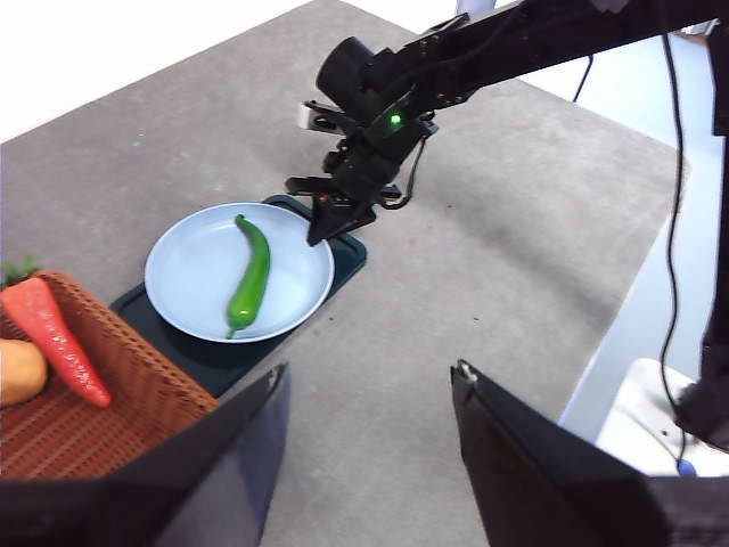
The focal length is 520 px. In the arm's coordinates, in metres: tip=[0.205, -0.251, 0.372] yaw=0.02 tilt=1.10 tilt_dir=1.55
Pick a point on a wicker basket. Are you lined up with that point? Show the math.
Wicker basket: at (57, 435)
Spot straight below the gripper: below the image
Offset right in the image ~ -0.255 m
Offset up in the image ~ 0.136 m
Image right, in the arm's axes = (cos(yaw), sin(yaw)) = (cos(0.02), sin(0.02)) = (1.000, 0.020)
Image up, in the arm's axes = (-sin(yaw), cos(yaw)) = (-0.020, 1.000)
Move = offset right * image right + offset up * image up = -0.255 * (1.000, 0.020) + 0.136 * (-0.020, 1.000) = (-0.258, 0.131) m
Goal = tip + move = (0.205, -0.251) + (-0.258, 0.131) = (-0.053, -0.120) m
Length of the move = sqrt((-0.258)**2 + 0.131**2) = 0.289 m
Lined up (within 0.02 m)? 0.289 >= 0.02, so no
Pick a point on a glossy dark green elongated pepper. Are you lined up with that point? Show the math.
Glossy dark green elongated pepper: at (244, 304)
Spot straight below the gripper: below the image
Offset right in the image ~ -0.114 m
Offset up in the image ~ 0.279 m
Image right, in the arm's axes = (cos(yaw), sin(yaw)) = (cos(0.02), sin(0.02)) = (1.000, 0.020)
Image up, in the arm's axes = (-sin(yaw), cos(yaw)) = (-0.020, 1.000)
Move = offset right * image right + offset up * image up = -0.114 * (1.000, 0.020) + 0.279 * (-0.020, 1.000) = (-0.120, 0.277) m
Goal = tip + move = (0.205, -0.251) + (-0.120, 0.277) = (0.085, 0.026) m
Length of the move = sqrt((-0.120)**2 + 0.277**2) = 0.302 m
Lined up (within 0.02 m)? 0.302 >= 0.02, so no
